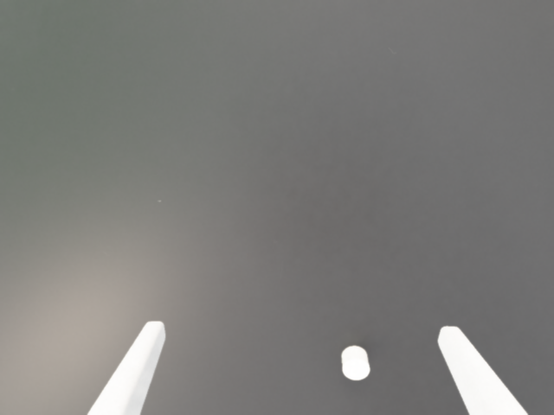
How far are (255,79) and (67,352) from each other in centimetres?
23.3

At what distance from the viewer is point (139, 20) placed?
191 mm

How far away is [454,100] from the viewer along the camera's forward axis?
18.9 cm

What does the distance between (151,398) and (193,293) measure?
0.10m

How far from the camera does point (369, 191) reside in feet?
0.69

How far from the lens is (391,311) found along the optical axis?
23.3cm

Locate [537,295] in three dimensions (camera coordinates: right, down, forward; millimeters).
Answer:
(151, 51, 219)

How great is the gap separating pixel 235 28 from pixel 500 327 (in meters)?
0.23

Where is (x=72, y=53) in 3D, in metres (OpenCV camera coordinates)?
(-0.108, -0.082, 0.200)

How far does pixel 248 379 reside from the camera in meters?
0.26

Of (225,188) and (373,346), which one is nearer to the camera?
(225,188)

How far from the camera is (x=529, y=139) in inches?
7.53

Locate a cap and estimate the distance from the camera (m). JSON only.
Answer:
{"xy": [355, 362], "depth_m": 0.234}

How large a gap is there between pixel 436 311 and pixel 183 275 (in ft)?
0.52

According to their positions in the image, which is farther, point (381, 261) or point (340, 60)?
point (381, 261)

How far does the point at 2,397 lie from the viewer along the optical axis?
294mm

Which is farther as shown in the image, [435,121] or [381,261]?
[381,261]

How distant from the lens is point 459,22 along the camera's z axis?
0.18m
